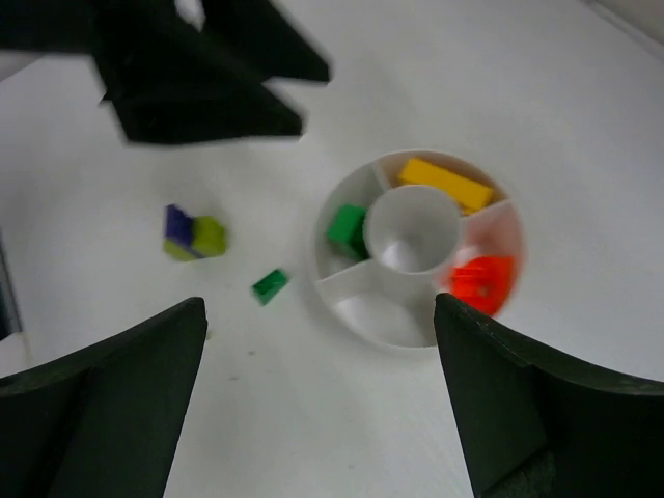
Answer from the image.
Prompt: In the camera image, which side of the yellow brick at pixel x=471, y=194, right or left, is the one farther from the gripper?
(1) left
(2) right
Response: 2

Prompt: Would a leftward sideways sweep of the gripper, in the camera's view, be the direction that could clip the yellow brick at pixel x=471, y=194?
(1) no
(2) yes
Response: 1

